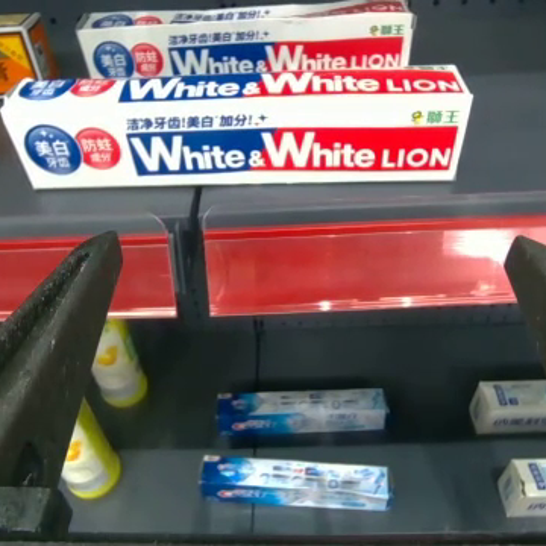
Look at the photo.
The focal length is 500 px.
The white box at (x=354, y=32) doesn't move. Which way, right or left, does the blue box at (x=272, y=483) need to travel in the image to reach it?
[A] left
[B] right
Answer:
[B] right
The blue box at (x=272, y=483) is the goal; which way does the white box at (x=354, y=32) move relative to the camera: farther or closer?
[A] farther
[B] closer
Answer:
[A] farther
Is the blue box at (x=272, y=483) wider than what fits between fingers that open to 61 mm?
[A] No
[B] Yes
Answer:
[A] No
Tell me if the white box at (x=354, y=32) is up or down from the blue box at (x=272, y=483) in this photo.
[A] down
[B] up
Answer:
[B] up
